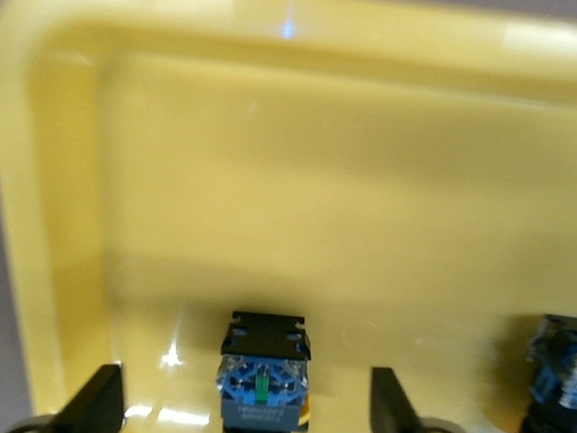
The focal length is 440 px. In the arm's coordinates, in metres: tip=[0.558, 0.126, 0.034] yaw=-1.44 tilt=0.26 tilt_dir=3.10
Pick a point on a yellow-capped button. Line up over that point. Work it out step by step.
Yellow-capped button: at (265, 389)
Where the gripper would land: (255, 357)
Offset right in the image ≈ 0.005 m
Offset up in the image ≈ -0.012 m
Image right, in the arm's axes = (cos(yaw), sin(yaw)) = (cos(-1.44), sin(-1.44)) = (0.130, -0.991)
Image up, in the arm's axes = (-sin(yaw), cos(yaw)) = (0.991, 0.130)
Move = offset right × image right + offset up × image up = 0.005 × (0.130, -0.991) + (-0.012) × (0.991, 0.130) = (-0.011, -0.007) m
Goal = tip + move = (0.558, 0.126) + (-0.011, -0.007) = (0.547, 0.119) m
Length of the move = √((-0.011)² + (-0.007)²) = 0.013 m
Lined up already (within 0.02 m)? 0.013 < 0.02, so yes
